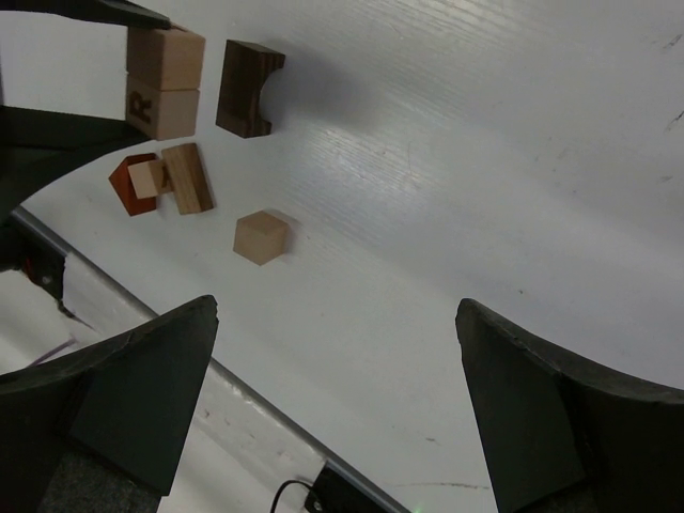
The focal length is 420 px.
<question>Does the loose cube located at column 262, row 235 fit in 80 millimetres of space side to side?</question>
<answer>yes</answer>
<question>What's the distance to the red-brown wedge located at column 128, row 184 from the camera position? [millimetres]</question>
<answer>380</answer>
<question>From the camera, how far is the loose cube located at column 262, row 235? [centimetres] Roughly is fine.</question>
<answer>32</answer>
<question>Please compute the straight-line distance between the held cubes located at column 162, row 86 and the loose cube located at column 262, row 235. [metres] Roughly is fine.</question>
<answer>0.13</answer>
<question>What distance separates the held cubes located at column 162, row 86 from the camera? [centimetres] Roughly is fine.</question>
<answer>23</answer>
